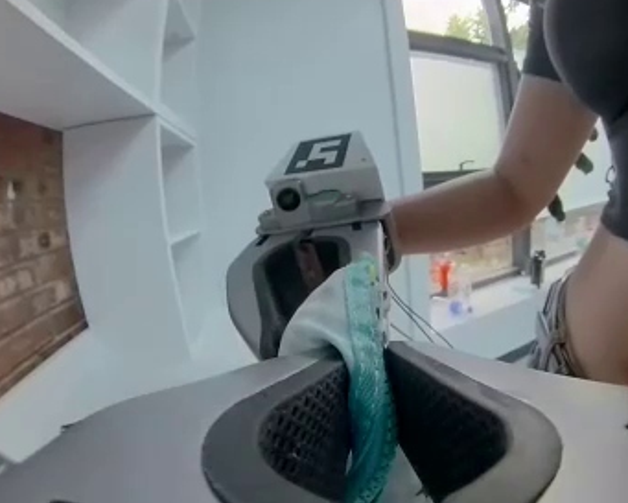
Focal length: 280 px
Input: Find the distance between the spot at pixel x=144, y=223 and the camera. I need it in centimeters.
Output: 53.4 cm
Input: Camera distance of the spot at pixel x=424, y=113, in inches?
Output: 52.5 in
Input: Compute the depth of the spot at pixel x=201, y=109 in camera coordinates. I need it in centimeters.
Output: 84.7 cm
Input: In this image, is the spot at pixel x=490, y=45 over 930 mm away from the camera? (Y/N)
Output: Y
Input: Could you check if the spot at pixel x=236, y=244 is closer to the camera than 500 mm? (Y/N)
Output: N
